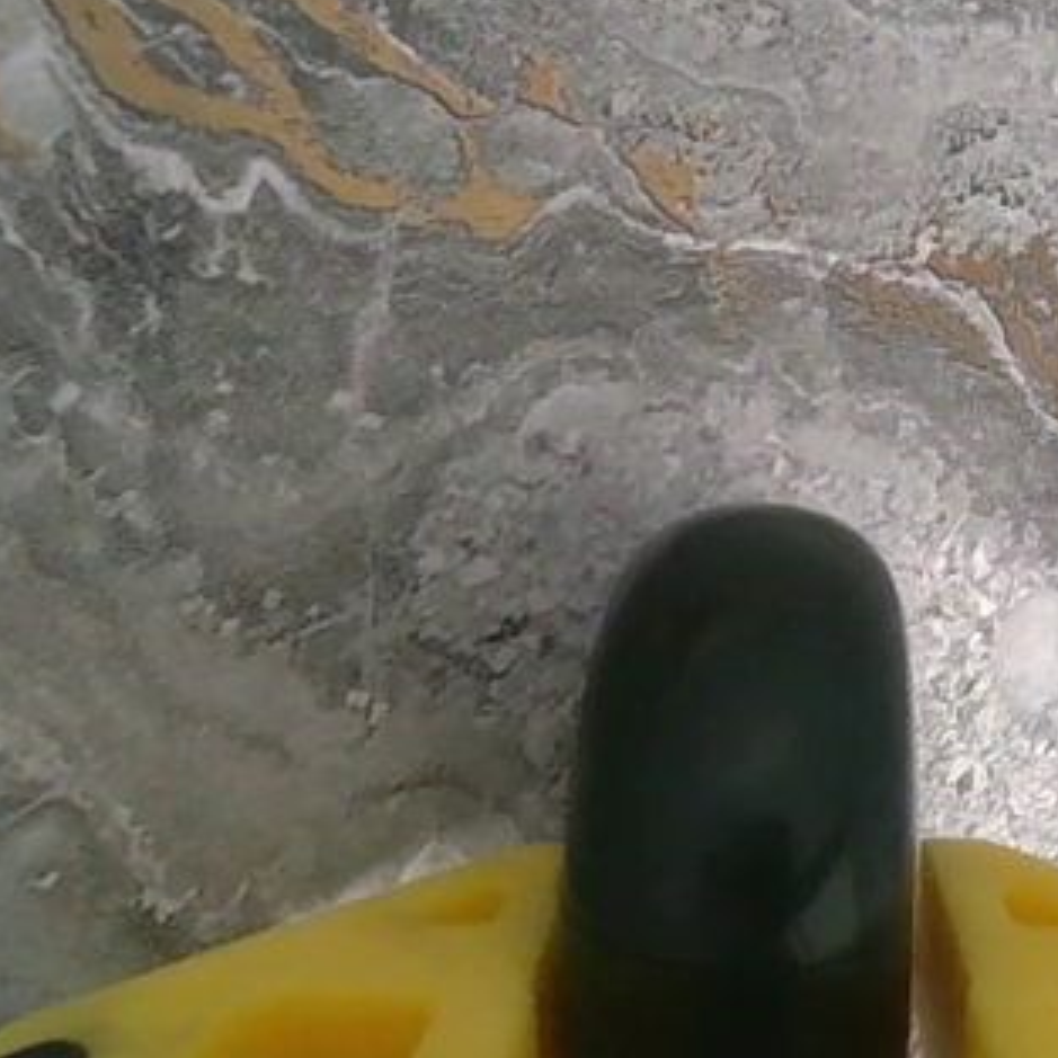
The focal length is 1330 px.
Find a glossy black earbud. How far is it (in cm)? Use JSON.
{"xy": [735, 917], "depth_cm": 5.9}
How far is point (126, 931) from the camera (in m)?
0.095
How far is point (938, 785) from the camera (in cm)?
13.1
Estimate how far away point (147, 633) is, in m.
0.094
